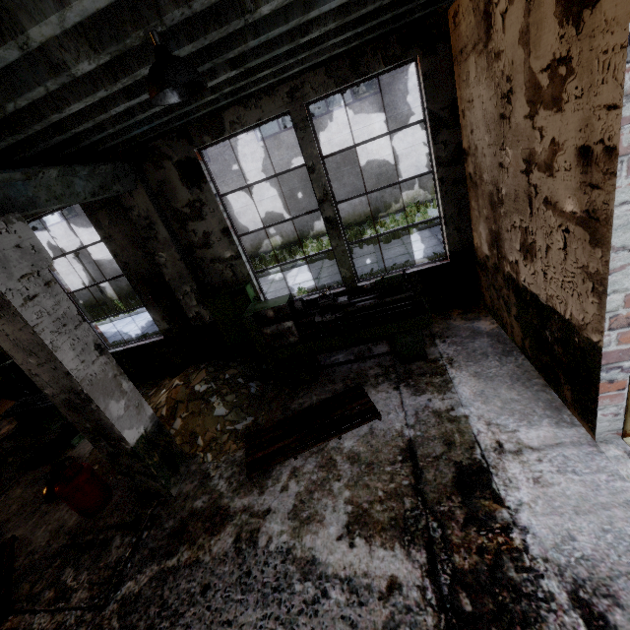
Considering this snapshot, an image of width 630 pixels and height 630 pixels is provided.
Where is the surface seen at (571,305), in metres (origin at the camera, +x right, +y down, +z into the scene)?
(2.49, -0.09, 3.06)

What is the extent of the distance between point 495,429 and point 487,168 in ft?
11.0

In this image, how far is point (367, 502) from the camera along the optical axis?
3.48m

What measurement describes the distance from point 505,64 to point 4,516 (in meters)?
9.42

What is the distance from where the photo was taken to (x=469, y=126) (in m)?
4.46

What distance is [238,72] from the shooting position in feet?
11.7

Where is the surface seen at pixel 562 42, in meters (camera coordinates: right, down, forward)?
(1.82, -2.00, 2.32)

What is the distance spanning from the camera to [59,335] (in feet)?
11.4

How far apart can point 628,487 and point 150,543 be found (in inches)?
203

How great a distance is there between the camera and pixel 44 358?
3.41 m

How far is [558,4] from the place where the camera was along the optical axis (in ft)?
7.43

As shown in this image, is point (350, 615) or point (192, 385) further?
point (192, 385)

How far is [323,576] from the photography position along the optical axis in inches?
118

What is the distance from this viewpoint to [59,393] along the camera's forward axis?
365 cm

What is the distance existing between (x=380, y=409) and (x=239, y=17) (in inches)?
178

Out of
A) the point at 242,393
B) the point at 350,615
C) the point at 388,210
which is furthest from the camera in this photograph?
the point at 388,210

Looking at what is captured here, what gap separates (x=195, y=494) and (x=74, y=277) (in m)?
19.2

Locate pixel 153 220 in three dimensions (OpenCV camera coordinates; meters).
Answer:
(-2.93, -1.70, 5.70)

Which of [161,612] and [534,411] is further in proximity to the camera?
[534,411]

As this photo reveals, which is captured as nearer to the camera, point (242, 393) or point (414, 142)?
point (242, 393)

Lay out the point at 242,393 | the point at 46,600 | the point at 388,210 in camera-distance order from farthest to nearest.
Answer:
the point at 388,210 > the point at 242,393 > the point at 46,600

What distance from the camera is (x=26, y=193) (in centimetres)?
356

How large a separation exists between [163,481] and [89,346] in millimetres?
2083
